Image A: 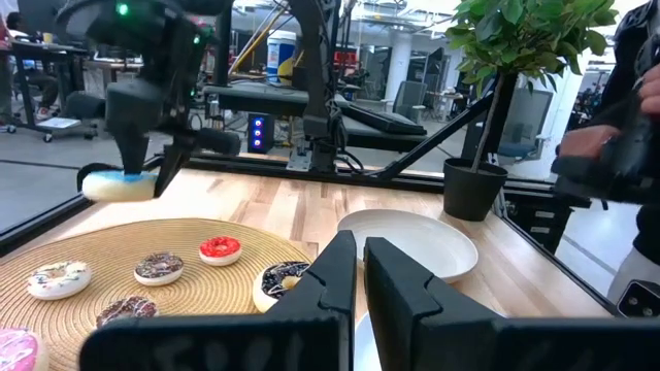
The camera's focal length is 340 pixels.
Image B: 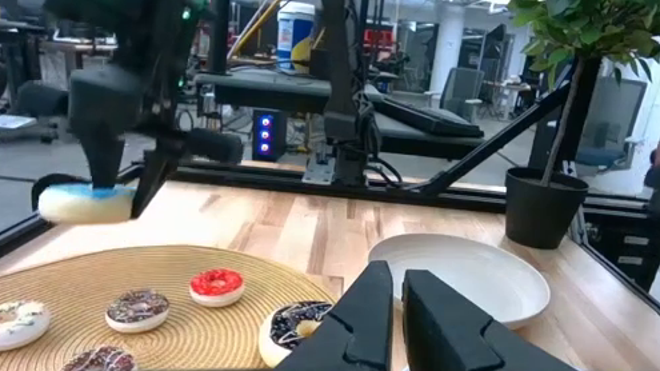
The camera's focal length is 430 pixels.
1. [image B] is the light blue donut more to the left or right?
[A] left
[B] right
[A]
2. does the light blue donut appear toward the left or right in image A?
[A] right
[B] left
[B]
